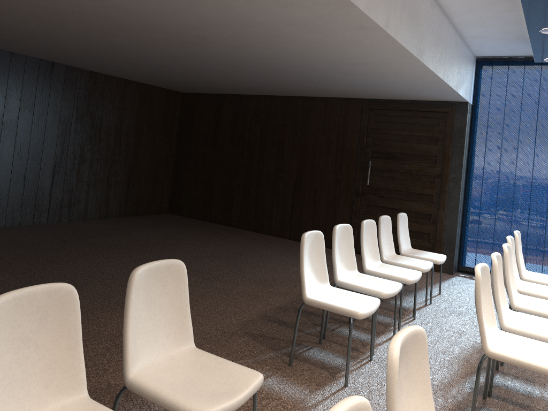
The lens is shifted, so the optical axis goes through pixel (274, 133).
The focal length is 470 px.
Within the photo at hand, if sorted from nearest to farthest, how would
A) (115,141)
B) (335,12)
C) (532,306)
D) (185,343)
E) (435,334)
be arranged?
1. (185,343)
2. (335,12)
3. (532,306)
4. (435,334)
5. (115,141)

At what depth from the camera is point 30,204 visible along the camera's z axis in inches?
274

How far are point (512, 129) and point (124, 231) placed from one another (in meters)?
5.88

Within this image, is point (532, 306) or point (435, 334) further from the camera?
point (435, 334)

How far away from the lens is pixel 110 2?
3.58 m

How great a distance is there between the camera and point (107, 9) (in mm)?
3789

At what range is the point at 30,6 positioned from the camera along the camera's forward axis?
3.93 meters

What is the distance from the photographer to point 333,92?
23.6 ft

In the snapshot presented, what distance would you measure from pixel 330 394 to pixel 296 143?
17.5 ft

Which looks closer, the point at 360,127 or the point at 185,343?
the point at 185,343

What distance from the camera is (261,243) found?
7.38m

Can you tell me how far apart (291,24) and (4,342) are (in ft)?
9.18

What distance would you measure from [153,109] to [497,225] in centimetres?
613

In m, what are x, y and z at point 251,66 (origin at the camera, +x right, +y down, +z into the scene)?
(-0.27, -0.81, 5.69)

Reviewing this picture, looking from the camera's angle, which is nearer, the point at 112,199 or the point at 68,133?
the point at 68,133

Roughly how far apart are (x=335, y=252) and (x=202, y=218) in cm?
548

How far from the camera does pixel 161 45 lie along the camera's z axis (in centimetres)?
498

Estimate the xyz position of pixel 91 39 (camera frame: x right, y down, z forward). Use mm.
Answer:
(-1974, -1013, 5066)

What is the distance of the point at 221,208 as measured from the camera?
28.8 ft

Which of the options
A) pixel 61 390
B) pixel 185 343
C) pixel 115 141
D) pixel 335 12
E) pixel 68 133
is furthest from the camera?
pixel 115 141

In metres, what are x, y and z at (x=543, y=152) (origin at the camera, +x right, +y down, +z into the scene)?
(3.64, 0.26, 6.34)

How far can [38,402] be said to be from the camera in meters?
1.64

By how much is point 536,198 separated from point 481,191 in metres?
0.68
